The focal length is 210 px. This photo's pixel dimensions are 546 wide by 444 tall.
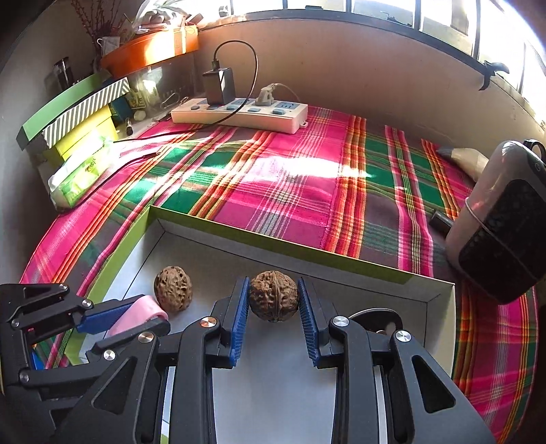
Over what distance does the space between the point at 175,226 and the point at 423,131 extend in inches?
18.72

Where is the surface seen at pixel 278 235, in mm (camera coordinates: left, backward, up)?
(-6, -173, -5)

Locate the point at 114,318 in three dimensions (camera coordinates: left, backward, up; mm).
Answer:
(102, -98, -57)

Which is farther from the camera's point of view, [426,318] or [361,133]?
[361,133]

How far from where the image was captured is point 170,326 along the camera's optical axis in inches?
4.56

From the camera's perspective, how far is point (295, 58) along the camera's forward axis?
342 mm

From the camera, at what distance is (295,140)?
270mm

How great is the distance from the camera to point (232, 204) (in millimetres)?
197

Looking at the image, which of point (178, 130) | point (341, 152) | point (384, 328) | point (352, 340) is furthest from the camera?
point (178, 130)

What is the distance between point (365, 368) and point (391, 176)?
235mm

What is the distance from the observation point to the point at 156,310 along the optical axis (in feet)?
0.366

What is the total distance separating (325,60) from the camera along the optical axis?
0.320 meters

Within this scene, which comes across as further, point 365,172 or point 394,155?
point 394,155

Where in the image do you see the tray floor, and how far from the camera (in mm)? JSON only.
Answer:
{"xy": [273, 393], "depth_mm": 101}

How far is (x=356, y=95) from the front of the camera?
13.72 inches

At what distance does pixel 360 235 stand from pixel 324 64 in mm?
384

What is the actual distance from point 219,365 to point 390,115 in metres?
0.480

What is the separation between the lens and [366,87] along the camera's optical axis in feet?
1.069
